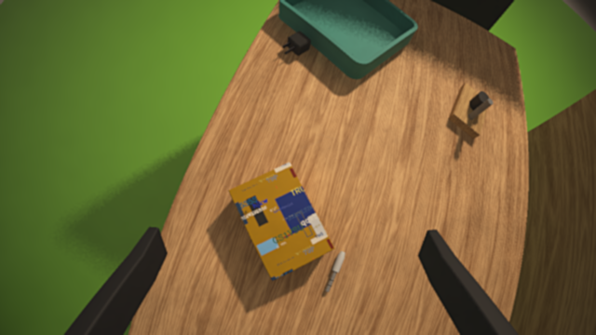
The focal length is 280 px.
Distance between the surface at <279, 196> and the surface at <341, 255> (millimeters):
116mm
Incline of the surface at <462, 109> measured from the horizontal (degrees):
1°
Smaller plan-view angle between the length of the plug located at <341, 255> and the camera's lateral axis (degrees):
67°
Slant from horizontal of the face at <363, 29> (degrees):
0°
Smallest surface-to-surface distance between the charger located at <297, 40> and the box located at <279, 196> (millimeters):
201mm
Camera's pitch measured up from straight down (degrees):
18°
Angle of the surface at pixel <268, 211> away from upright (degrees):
90°
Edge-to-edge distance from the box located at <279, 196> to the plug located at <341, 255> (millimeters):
15mm
